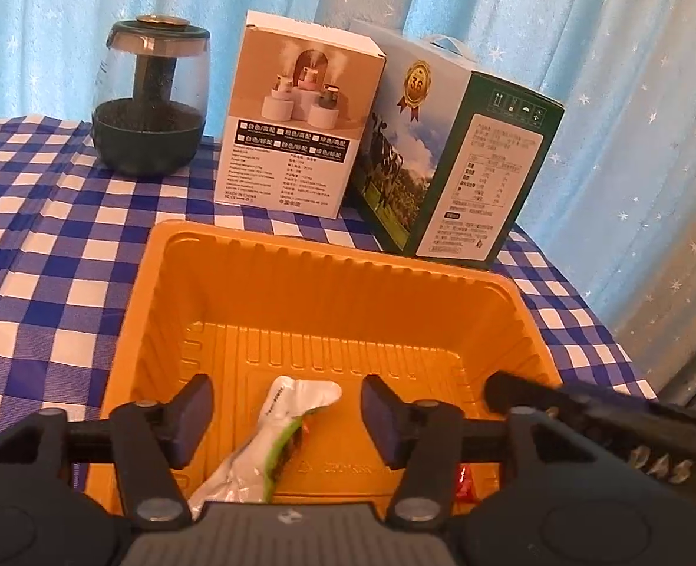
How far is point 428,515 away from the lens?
0.199 feet

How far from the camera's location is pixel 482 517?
0.190 feet

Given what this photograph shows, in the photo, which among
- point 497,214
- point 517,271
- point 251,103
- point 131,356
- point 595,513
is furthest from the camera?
point 517,271

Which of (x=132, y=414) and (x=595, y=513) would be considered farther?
(x=132, y=414)

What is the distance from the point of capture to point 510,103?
1.128 feet

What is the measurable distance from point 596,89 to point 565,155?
0.463 feet

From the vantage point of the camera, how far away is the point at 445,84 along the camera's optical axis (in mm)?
346

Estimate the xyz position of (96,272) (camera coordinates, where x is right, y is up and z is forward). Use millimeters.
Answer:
(-191, 8, 296)

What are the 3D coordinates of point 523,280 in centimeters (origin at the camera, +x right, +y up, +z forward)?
(20.9, 0.3, 49.5)

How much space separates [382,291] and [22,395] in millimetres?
247

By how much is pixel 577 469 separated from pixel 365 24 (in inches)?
21.02

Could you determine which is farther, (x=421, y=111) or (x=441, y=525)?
(x=421, y=111)

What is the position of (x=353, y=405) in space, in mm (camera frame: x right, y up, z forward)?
(5, -81, 284)

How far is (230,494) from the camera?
0.186m

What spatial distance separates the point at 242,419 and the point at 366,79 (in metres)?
0.312

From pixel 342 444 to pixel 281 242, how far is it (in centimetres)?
13.4

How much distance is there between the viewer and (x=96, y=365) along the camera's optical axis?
23.8 cm

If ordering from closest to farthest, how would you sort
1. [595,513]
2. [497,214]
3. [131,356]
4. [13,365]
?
[595,513] → [131,356] → [13,365] → [497,214]

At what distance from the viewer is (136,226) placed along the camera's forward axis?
35.4cm

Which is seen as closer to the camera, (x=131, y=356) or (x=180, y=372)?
(x=131, y=356)

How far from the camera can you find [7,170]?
1.161 feet

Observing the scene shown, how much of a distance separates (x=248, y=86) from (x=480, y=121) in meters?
0.206

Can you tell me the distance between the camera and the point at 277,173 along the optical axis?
0.422 metres
